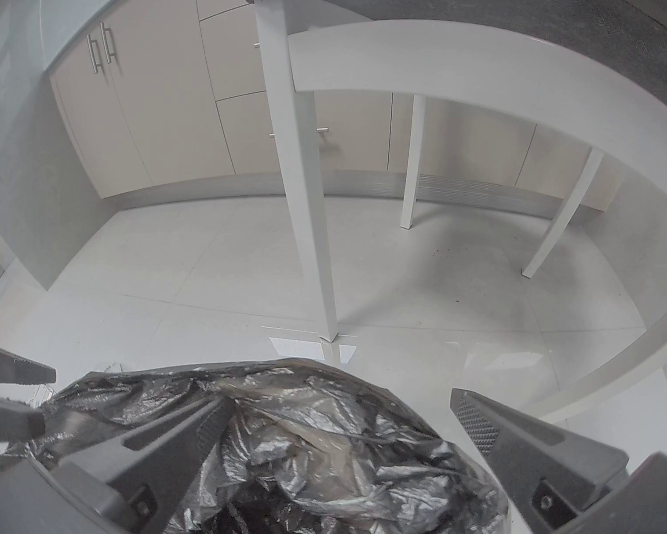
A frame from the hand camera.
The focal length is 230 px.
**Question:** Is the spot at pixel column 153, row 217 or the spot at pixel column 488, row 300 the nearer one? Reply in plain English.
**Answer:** That would be the spot at pixel column 488, row 300.

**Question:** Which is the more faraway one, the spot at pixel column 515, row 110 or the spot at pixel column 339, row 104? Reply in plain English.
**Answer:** The spot at pixel column 339, row 104 is further.

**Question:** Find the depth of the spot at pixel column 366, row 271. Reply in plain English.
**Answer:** It's 0.482 meters away.

